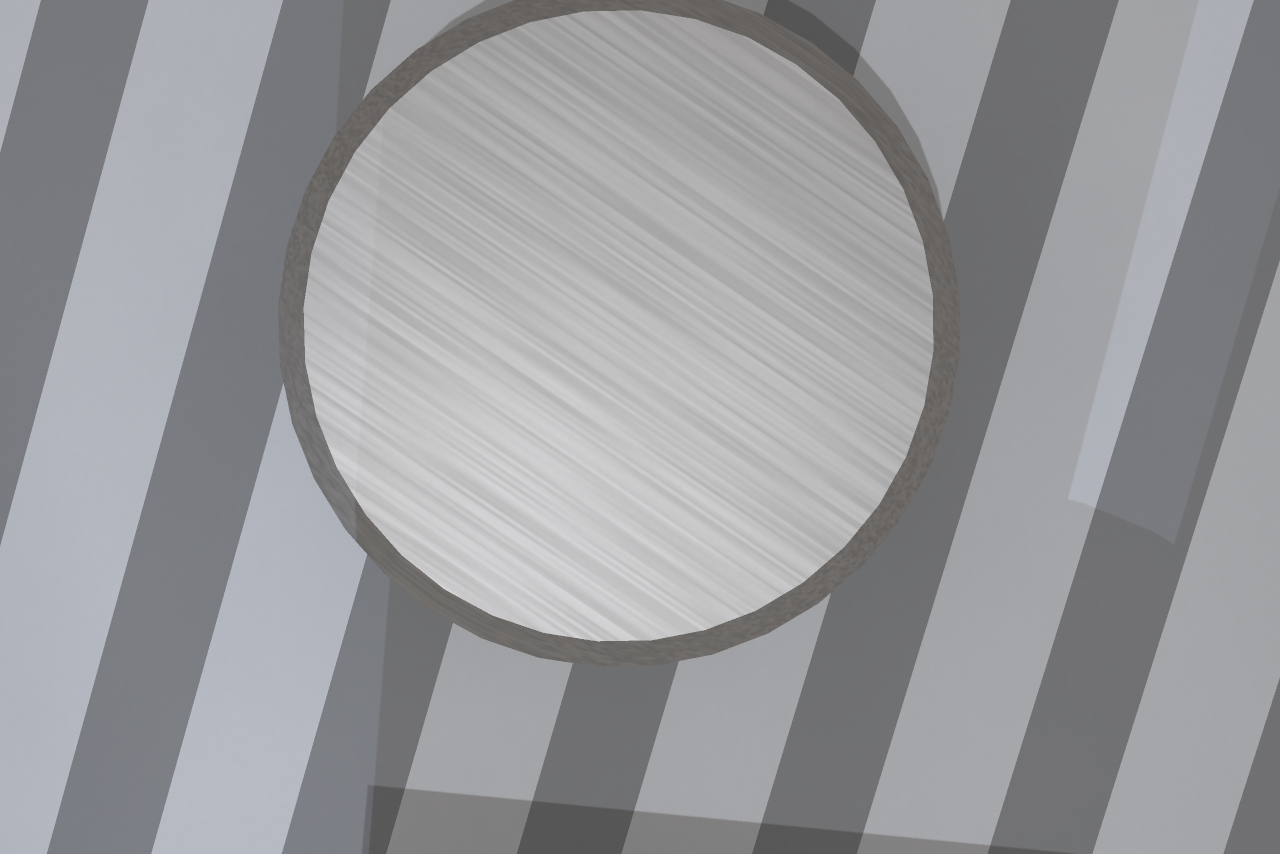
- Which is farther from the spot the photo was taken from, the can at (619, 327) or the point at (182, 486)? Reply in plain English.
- The point at (182, 486) is the more distant one.
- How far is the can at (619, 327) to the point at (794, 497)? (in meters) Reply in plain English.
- About 0.030 metres.
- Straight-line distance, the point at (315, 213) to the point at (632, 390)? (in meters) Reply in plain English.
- Estimated: 0.044 metres.
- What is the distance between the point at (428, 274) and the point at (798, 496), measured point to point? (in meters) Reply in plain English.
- Somewhere around 0.053 metres.
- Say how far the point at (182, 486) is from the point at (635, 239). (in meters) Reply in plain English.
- I get 0.082 metres.
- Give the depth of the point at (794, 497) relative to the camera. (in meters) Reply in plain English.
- About 0.199 metres from the camera.
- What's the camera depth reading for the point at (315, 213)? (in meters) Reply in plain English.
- Its depth is about 0.198 metres.
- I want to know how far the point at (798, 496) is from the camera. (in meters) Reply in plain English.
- Estimated at 0.199 metres.
